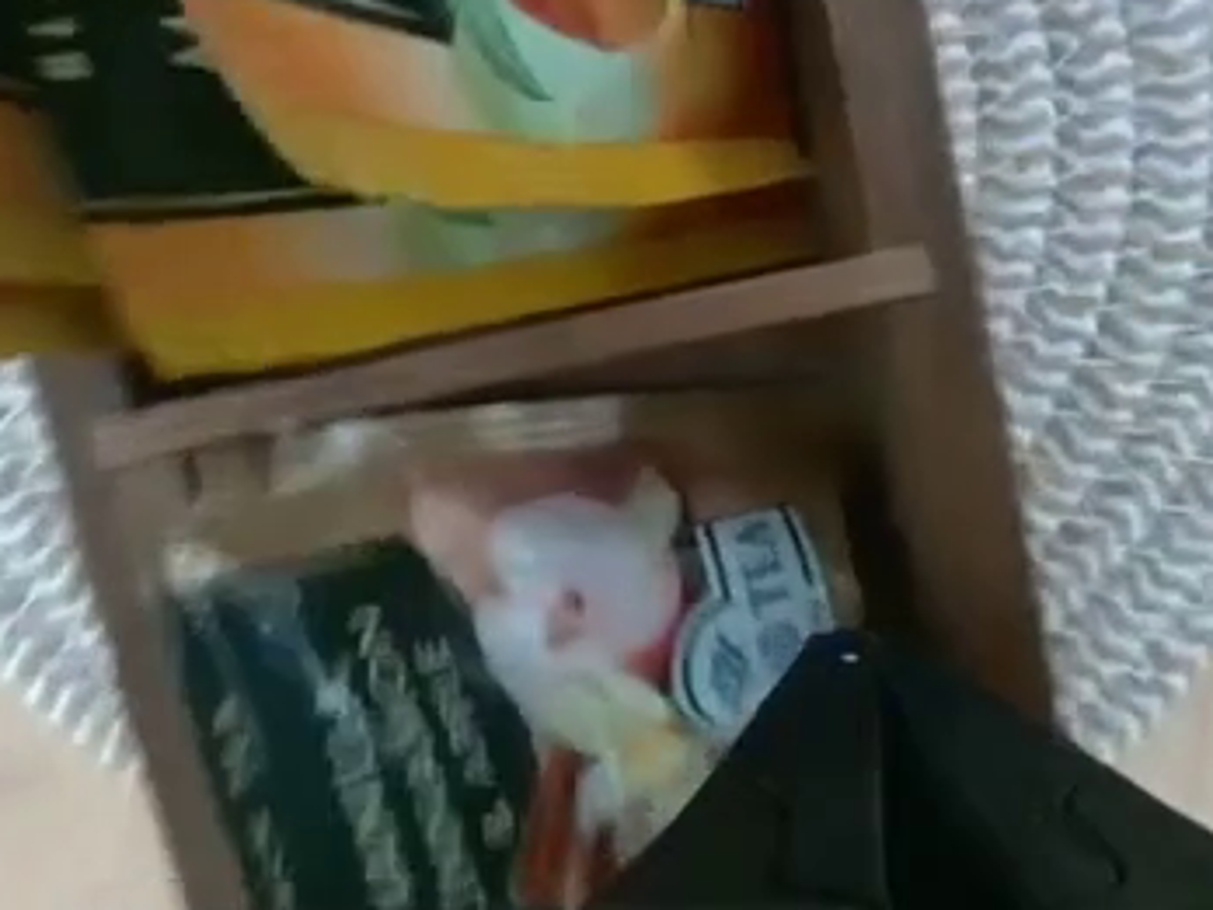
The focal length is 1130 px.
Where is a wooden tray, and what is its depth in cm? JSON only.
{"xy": [862, 322], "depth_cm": 10.8}
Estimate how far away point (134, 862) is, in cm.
15.2
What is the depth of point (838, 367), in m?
0.109
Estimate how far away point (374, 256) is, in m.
0.091
